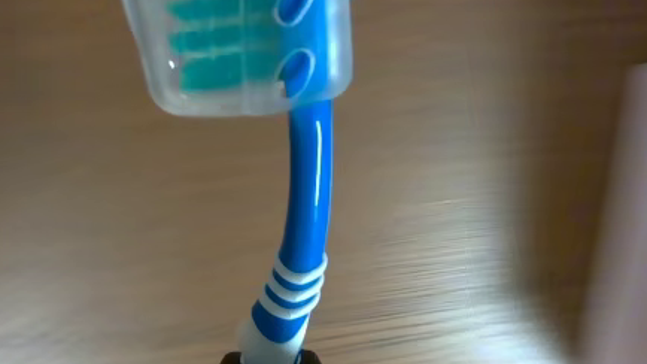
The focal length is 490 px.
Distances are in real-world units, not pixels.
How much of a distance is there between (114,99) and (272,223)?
8.7 cm

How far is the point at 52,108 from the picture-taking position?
18.7 centimetres

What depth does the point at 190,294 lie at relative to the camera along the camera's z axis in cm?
22.8

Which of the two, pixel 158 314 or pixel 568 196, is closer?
pixel 158 314

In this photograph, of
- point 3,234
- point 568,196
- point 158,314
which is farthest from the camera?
point 568,196

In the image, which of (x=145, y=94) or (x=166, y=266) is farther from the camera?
(x=166, y=266)

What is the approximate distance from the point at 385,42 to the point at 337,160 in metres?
0.053

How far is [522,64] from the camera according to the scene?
0.220 m

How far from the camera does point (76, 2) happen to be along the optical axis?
0.577 ft

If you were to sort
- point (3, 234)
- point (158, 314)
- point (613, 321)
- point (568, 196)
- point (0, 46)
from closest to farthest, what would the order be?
point (0, 46) < point (3, 234) < point (158, 314) < point (568, 196) < point (613, 321)

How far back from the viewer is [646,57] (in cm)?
23.1

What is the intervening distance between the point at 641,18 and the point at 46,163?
261 mm

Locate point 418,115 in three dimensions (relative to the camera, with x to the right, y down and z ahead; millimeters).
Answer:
(41, -29, 219)

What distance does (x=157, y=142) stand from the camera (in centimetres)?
20.0

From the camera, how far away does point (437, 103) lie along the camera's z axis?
0.219 metres

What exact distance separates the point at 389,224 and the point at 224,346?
105 millimetres

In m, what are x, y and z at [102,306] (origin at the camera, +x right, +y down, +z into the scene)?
(-0.107, 0.060, 0.221)

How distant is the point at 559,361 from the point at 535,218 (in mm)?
101

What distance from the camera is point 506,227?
24.9 centimetres

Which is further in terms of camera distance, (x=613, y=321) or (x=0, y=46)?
(x=613, y=321)

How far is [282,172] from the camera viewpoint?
21.6 centimetres

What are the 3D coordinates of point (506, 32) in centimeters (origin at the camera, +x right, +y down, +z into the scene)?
(7.6, -6.2, 21.3)

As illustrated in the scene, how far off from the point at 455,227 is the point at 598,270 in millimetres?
90
